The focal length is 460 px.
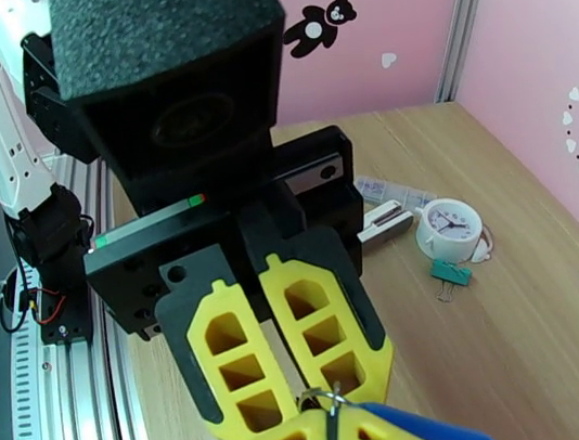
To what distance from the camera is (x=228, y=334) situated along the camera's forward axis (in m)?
0.13

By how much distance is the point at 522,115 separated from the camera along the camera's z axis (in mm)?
750

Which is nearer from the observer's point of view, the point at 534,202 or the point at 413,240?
the point at 413,240

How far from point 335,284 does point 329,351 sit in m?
0.02

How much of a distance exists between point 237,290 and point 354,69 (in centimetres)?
81.3

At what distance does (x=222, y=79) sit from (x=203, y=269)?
6.7 cm

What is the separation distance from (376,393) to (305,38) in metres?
0.77

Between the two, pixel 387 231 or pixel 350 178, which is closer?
pixel 350 178

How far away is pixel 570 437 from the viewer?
396 mm

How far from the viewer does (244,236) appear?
136 mm

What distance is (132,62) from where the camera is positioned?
68 mm

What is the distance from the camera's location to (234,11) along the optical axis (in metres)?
0.07

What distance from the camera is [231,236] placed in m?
0.15

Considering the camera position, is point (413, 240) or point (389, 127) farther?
point (389, 127)

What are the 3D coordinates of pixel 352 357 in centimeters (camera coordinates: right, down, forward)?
(1.7, 3.8, 12.3)

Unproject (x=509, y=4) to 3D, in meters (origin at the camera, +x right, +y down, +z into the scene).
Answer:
(0.408, -0.406, 0.713)

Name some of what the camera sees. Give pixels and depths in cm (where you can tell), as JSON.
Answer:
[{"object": "white clock-face charm", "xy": [450, 229], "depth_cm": 59.2}, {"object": "teal clip", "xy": [450, 272], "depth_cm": 56.3}, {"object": "blue tag", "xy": [434, 436]}]

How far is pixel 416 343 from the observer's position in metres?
0.50
